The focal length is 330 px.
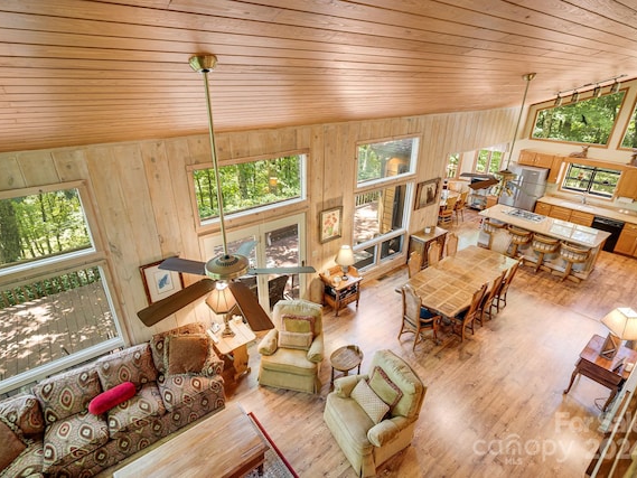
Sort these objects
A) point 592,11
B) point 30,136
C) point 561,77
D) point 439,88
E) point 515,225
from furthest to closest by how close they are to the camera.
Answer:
1. point 515,225
2. point 561,77
3. point 439,88
4. point 30,136
5. point 592,11

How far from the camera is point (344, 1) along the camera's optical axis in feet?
4.63

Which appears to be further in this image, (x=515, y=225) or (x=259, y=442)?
(x=515, y=225)

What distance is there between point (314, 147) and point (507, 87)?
10.0ft

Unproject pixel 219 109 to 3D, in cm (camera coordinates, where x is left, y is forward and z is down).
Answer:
(89, 292, -117)

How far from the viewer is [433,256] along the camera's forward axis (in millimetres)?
6539

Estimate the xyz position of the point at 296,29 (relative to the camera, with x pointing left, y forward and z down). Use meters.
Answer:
(0.11, 1.59, -1.02)

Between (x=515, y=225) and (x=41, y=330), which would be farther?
(x=515, y=225)

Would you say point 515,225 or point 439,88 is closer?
point 439,88

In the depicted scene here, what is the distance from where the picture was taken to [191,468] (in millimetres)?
3079

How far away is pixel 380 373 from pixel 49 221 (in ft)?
13.7

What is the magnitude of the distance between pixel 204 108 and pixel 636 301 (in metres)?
8.37

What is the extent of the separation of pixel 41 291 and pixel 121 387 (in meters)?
3.56

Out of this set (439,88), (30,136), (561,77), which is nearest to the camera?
(30,136)

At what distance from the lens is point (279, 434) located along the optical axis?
3881 millimetres

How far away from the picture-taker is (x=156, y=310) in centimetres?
230

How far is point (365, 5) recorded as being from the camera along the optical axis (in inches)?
58.4

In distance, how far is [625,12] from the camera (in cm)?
215

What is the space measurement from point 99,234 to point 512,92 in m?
6.60

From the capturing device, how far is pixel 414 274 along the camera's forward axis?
577 cm

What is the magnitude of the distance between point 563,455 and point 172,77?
533 centimetres

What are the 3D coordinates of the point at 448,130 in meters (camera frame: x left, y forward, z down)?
(-2.79, 7.10, -2.34)

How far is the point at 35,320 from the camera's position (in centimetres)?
537
